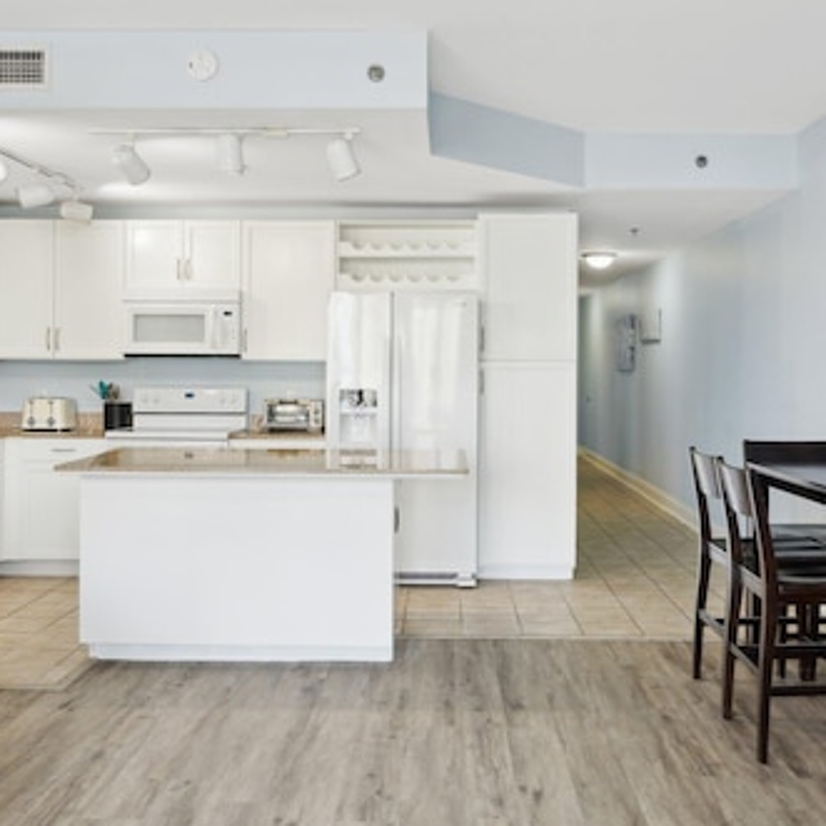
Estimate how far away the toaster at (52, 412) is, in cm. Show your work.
Opposite edges: (21, 413), (76, 414)
True size ≈ 34.2 cm
Size in pixels = √((76 - 21)² + (414 - 413)²) = 55 px
Focal length ≈ 870 px
Distance from the camera = focal length · true size / size in pixels = 870 · 34.2 / 55 = 541.0 cm
